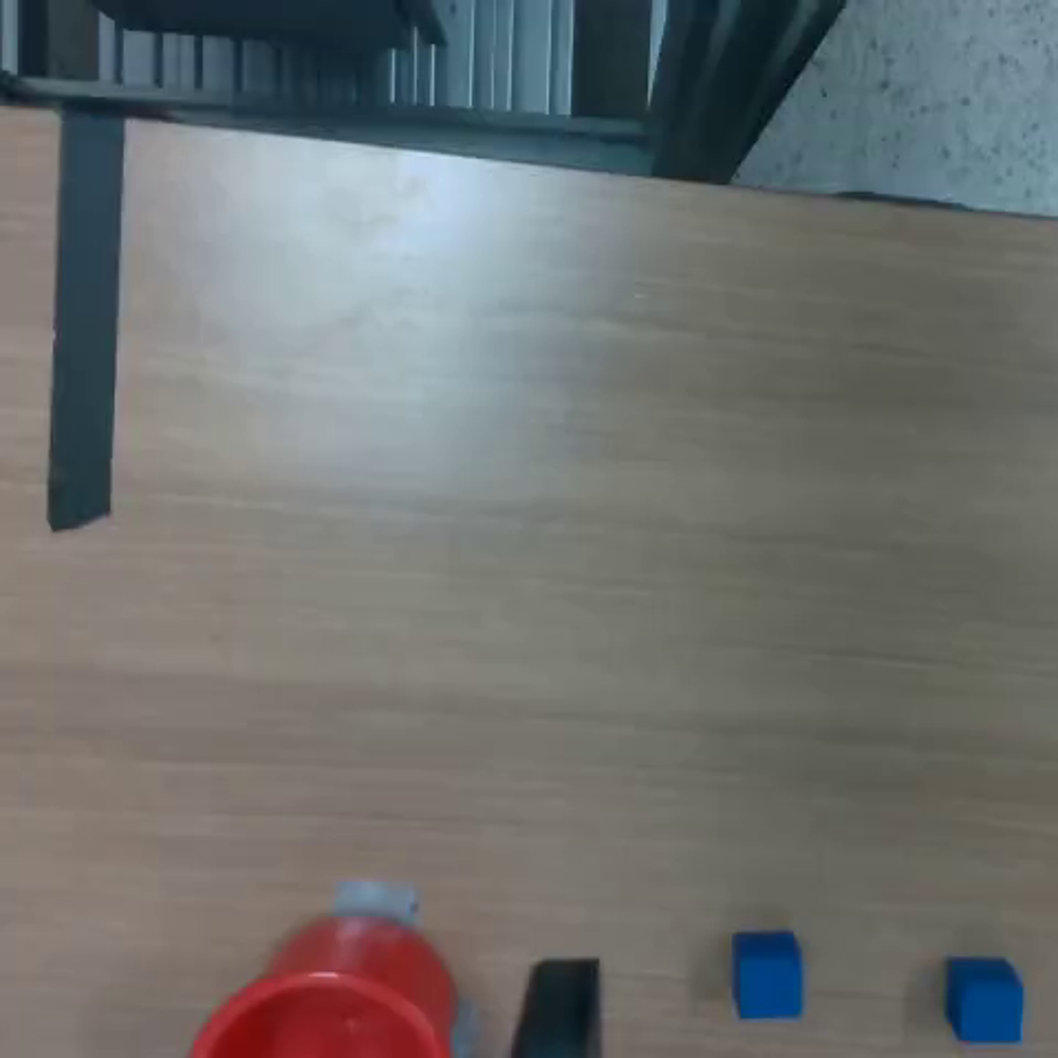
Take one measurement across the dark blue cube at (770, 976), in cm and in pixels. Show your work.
True size ≈ 2.7 cm
Endpoints: (732, 976), (801, 976)
Size in pixels = 801 - 732 = 69 px
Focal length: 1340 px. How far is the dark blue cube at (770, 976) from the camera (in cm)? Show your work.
Depth = focal length × true size / size in pixels = 1340 × 2.7 / 69 = 52.4 cm
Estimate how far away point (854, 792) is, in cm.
55.9
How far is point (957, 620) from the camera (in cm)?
55.5
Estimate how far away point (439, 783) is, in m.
0.55
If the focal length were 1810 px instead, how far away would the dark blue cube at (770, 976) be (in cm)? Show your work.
Depth = focal length × true size / size in pixels = 1810 × 2.7 / 69 = 70.8 cm
